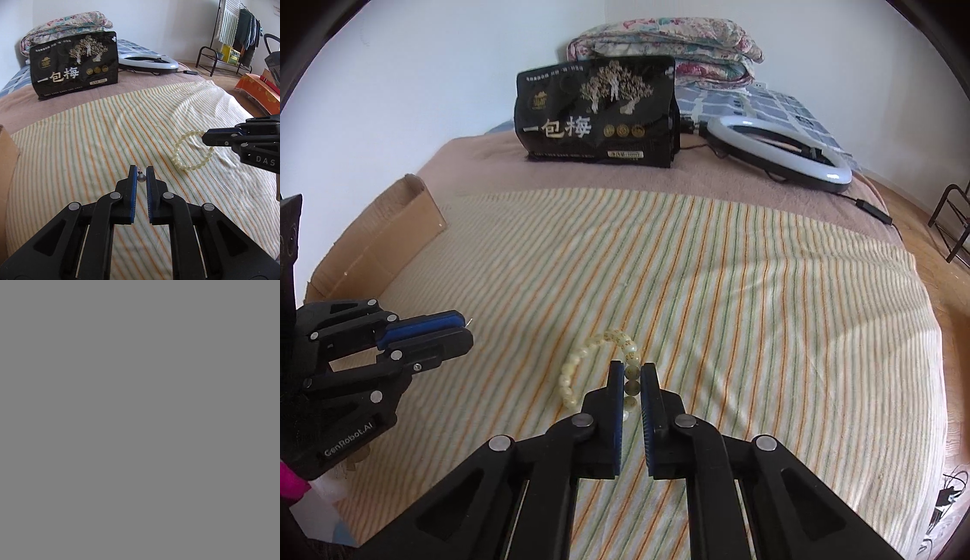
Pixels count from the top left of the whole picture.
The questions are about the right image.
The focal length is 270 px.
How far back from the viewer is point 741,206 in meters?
0.239

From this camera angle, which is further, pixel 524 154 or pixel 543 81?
pixel 524 154

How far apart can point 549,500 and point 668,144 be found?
1.099ft

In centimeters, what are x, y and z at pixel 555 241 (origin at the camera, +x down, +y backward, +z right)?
(-5.3, -23.3, -6.6)

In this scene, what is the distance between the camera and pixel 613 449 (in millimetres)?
70

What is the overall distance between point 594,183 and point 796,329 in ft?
0.847

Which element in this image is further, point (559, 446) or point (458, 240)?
point (458, 240)

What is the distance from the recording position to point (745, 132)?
0.378 metres

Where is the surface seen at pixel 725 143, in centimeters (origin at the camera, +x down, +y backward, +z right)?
(-21.1, -29.9, 13.4)

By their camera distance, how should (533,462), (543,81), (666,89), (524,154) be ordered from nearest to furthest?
(533,462) < (666,89) < (543,81) < (524,154)

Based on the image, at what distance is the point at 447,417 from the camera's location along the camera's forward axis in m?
0.144

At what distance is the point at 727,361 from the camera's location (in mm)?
155

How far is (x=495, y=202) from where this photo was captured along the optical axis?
29.0cm

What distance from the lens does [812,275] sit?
0.604 ft

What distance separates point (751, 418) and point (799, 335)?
0.231 feet

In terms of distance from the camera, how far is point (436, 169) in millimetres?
425

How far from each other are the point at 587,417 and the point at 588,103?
13.81 inches
